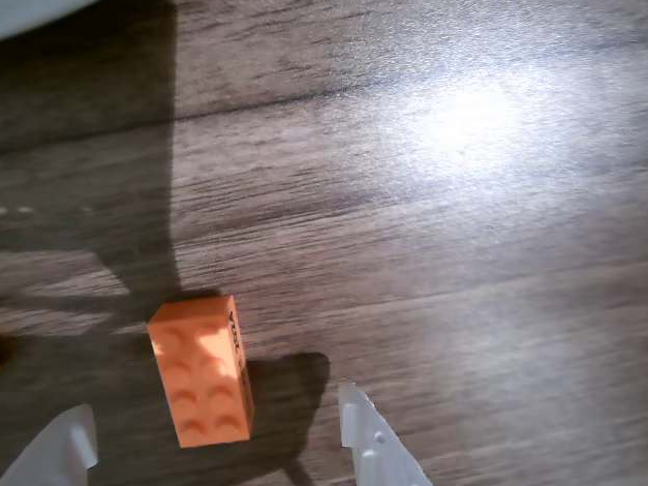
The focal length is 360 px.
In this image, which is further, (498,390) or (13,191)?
(498,390)

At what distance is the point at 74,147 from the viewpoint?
82mm

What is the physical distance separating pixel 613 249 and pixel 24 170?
0.150 metres

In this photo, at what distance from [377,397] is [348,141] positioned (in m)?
0.071

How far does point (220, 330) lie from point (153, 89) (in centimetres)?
5.7

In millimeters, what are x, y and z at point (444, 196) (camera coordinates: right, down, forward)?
(30, -11, 93)

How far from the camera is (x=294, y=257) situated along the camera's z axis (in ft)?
0.304

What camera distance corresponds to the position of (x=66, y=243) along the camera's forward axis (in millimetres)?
86

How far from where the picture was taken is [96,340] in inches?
3.58

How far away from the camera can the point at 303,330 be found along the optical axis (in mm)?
97

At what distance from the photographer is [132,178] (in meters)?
0.085

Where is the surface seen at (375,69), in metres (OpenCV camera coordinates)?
(0.012, -0.039, 0.086)

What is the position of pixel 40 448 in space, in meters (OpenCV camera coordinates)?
(-0.057, 0.041, 0.065)

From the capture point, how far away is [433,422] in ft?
0.349

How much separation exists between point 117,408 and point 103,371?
12mm

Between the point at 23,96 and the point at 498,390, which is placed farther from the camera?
the point at 498,390

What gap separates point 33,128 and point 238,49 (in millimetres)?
51

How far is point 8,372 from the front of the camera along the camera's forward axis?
90mm

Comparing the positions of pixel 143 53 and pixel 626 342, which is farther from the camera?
pixel 626 342

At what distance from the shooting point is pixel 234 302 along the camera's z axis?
0.093 m

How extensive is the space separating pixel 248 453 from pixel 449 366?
0.210 ft
